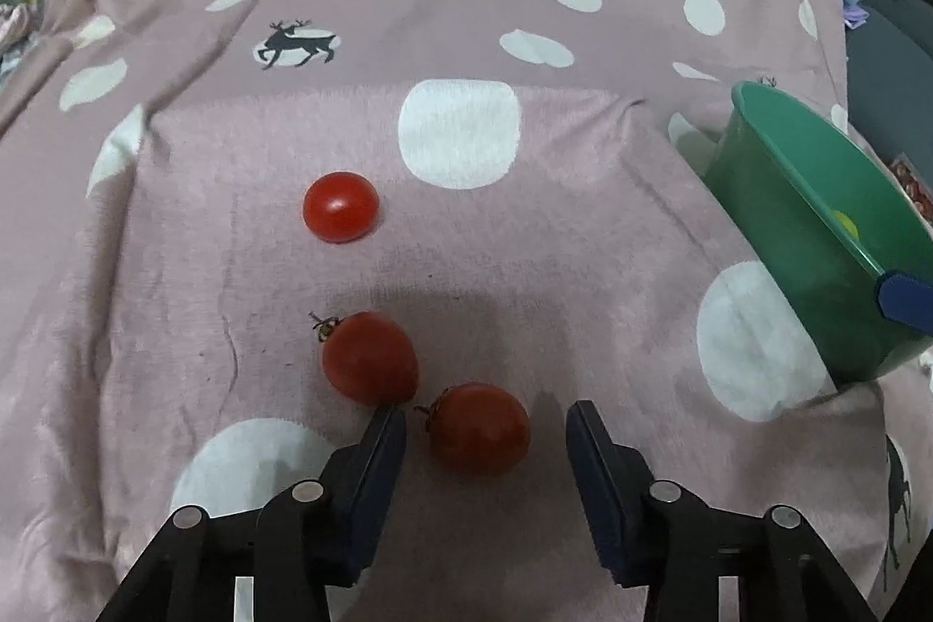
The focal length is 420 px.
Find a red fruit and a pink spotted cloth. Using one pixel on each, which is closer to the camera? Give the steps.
Red fruit: at (370, 363), depth ~ 11.9 cm
Pink spotted cloth: at (492, 37), depth ~ 31.3 cm
Compare the depths: 11.9 < 31.3
Answer: red fruit
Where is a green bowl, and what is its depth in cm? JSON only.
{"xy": [828, 223], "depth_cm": 12.6}
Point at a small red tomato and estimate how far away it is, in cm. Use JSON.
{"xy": [343, 201], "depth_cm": 15.4}
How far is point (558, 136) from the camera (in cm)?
22.4
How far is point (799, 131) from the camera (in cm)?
23.7
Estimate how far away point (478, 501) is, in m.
0.12
